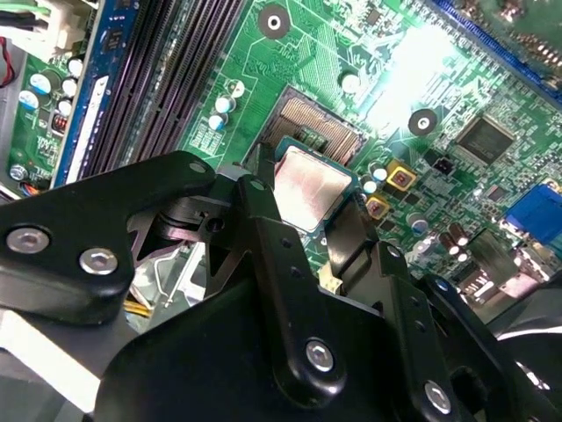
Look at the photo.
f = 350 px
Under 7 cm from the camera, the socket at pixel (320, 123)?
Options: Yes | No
No
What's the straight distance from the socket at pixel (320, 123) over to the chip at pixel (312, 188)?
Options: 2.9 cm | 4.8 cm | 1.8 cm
2.9 cm
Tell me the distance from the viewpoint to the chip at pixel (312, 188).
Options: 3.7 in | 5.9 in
5.9 in
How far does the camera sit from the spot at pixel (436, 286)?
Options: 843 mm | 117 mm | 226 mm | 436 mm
117 mm
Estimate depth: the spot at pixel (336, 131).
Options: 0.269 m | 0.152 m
0.152 m
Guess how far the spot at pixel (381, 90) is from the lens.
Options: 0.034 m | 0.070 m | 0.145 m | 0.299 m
0.145 m
